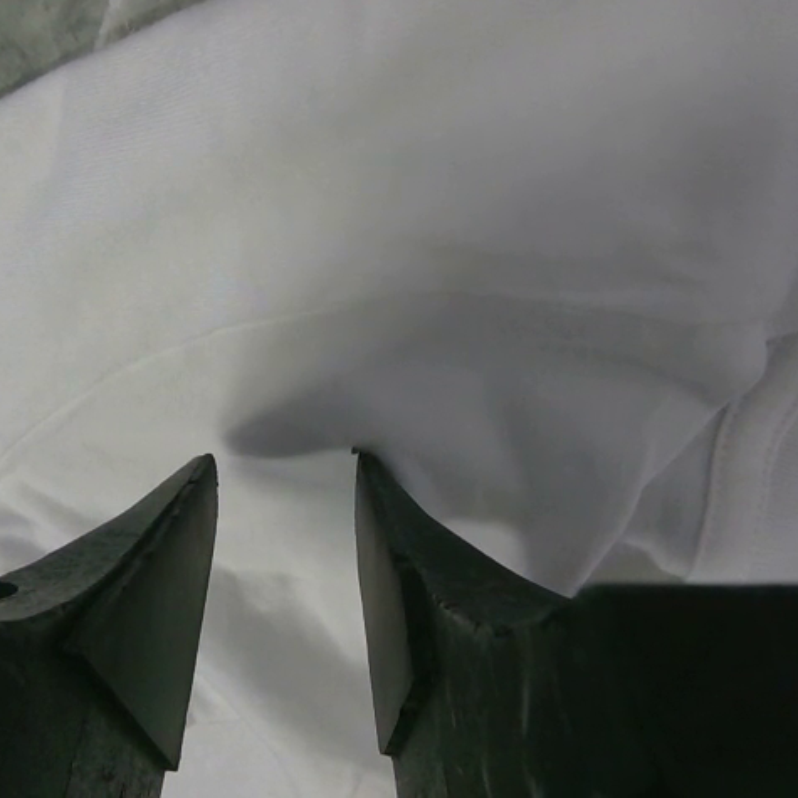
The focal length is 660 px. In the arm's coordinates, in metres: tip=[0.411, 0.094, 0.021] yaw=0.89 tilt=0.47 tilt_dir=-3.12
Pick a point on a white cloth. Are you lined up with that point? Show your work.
White cloth: at (498, 242)
Spot straight below the gripper: (293, 458)
Gap right in the picture ≈ 0.039 m
Gap up in the picture ≈ 0.055 m
Picture right, in the arm's axes = (cos(yaw), sin(yaw)) = (cos(0.89), sin(0.89)) = (0.629, 0.777)
Picture up, in the arm's axes = (-sin(yaw), cos(yaw)) = (-0.777, 0.629)
Move = gap right × picture right + gap up × picture up = 0.039 × (0.629, 0.777) + 0.055 × (-0.777, 0.629) = (-0.018, 0.065) m
New position = tip + move = (0.411, 0.094) + (-0.018, 0.065) = (0.393, 0.159) m
Distance to move = √((-0.018)² + 0.065²) = 0.067 m
Lined up (within 0.02 m)? 0.067 ≥ 0.02, so no
